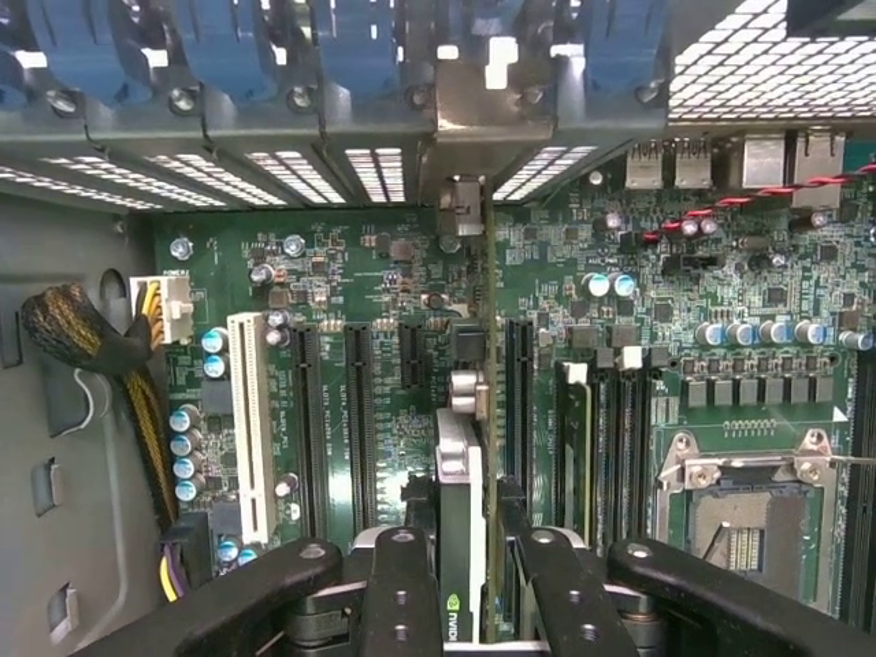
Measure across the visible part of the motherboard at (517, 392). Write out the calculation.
Physical size ≈ 27.5 cm
Endpoints: (169, 387), (854, 397)
Apparent size = √((854 − 169)² + (397 − 387)²) = 685 px
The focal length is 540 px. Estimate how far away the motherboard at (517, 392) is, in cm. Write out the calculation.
Distance = focal length × physical size / apparent size = 540 × 27.5 / 685 = 21.7 cm
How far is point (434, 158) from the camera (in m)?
0.118
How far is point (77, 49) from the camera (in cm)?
7.9
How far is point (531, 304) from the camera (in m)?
0.209
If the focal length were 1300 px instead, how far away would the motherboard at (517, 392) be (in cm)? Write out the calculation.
Distance = focal length × physical size / apparent size = 1300 × 27.5 / 685 = 52.2 cm
